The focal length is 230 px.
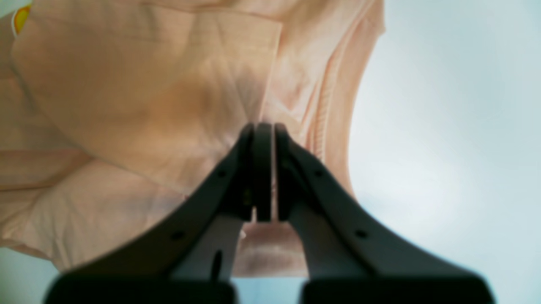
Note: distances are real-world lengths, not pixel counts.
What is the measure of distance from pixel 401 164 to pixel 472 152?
48mm

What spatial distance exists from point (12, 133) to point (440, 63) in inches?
10.07

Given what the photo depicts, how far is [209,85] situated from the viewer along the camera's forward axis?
0.403ft

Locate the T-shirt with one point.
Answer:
[147, 105]

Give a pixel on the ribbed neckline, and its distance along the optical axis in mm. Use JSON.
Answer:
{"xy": [322, 121], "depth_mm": 144}

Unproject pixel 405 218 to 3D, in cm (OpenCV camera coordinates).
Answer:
(9.6, 4.7, 16.4)

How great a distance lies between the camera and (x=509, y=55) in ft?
0.445

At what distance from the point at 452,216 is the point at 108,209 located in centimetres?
23.1

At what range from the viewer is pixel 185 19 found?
11.9cm

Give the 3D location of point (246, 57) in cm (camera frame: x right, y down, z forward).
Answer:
(-1.3, -4.9, 11.9)

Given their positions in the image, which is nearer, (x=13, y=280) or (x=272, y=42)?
(x=272, y=42)

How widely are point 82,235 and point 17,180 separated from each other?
0.186 ft

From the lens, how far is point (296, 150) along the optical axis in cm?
9.6

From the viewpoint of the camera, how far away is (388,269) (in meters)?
0.049

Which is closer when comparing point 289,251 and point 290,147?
point 290,147

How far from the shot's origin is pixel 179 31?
118 millimetres

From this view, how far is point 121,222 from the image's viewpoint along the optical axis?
0.465ft

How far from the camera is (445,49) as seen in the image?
13.4 cm

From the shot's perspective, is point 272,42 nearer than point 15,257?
Yes
